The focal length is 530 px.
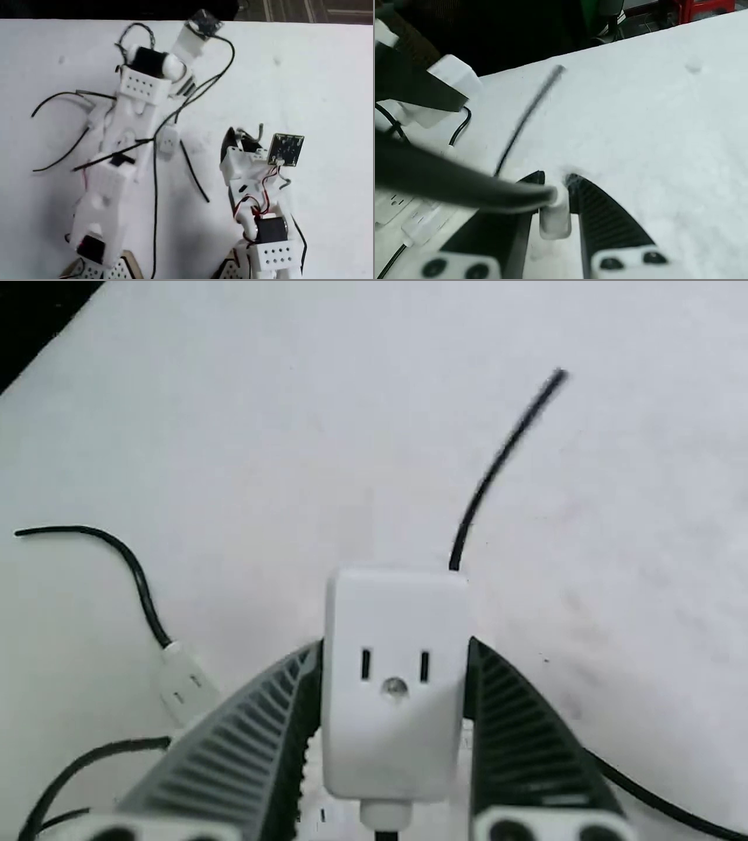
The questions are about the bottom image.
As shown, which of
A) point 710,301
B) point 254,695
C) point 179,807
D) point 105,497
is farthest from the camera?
point 105,497

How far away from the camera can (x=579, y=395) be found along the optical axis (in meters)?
0.222

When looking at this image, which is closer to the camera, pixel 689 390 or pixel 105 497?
pixel 689 390

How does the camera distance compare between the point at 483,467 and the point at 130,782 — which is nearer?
the point at 483,467

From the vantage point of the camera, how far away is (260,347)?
23.8cm

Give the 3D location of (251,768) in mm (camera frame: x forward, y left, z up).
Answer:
(87, 18, -35)

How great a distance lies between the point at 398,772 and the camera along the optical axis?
0.111 meters

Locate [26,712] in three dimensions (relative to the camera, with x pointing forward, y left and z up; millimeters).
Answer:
(274, 173, -81)

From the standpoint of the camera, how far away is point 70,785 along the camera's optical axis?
0.269 metres

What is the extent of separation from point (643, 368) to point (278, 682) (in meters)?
0.199

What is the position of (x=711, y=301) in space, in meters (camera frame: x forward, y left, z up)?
(0.214, -0.141, 0.103)

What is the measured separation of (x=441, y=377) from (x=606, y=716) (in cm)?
16.1

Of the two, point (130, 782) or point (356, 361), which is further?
point (130, 782)

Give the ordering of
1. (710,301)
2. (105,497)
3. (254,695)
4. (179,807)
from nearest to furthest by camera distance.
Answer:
1. (179,807)
2. (254,695)
3. (710,301)
4. (105,497)

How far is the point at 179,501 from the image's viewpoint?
246 mm

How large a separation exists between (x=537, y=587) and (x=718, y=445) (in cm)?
9.1

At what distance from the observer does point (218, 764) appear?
8.8 centimetres

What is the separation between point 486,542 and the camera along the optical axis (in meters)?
0.230

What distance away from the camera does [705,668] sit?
220 mm

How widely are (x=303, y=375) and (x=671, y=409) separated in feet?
0.508

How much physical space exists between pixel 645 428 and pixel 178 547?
0.210 meters

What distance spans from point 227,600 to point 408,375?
0.129 meters

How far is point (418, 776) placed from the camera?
11.1 cm
